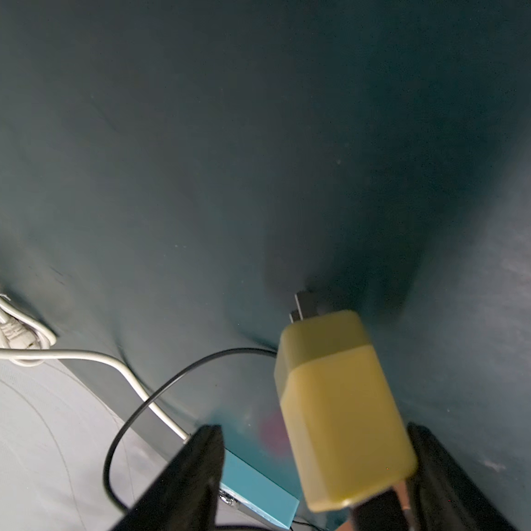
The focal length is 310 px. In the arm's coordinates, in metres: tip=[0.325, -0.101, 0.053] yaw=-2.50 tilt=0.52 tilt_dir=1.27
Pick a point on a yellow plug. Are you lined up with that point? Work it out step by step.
Yellow plug: at (337, 411)
Going straight down, the gripper lands at: (349, 332)
Gap right in the picture ≈ 0.008 m, ignoring height (the point only appears left of the landing spot because of the viewpoint)
Gap up in the picture ≈ 0.022 m, ignoring height (the point only appears below the landing spot because of the viewpoint)
Picture right, in the arm's axes = (cos(yaw), sin(yaw)) = (cos(-2.50), sin(-2.50)) = (-0.801, -0.598)
Picture up, in the arm's axes = (-sin(yaw), cos(yaw)) = (0.598, -0.801)
Move = gap right × picture right + gap up × picture up = 0.008 × (-0.801, -0.598) + 0.022 × (0.598, -0.801) = (0.007, -0.022) m
New position = tip + move = (0.325, -0.101) + (0.007, -0.022) = (0.332, -0.123) m
Distance to move = √(0.007² + (-0.022)²) = 0.023 m
Lined up (within 0.02 m)? 0.023 ≥ 0.02, so no
